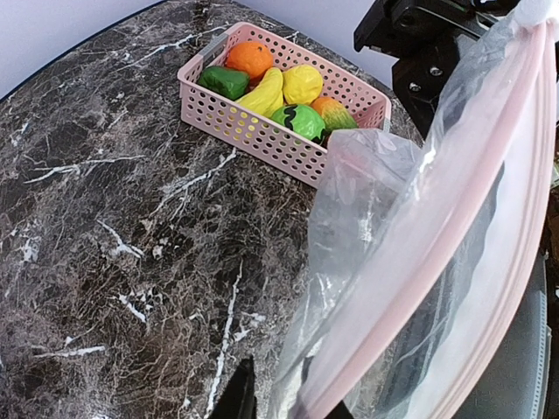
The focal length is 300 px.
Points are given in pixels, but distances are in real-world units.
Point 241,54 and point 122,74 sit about 20.0cm from each other.
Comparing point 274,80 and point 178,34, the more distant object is point 178,34.
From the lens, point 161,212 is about 33.7cm away.
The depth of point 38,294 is 24.2cm.
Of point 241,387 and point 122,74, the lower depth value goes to point 241,387.
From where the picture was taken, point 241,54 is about 42.8cm away.
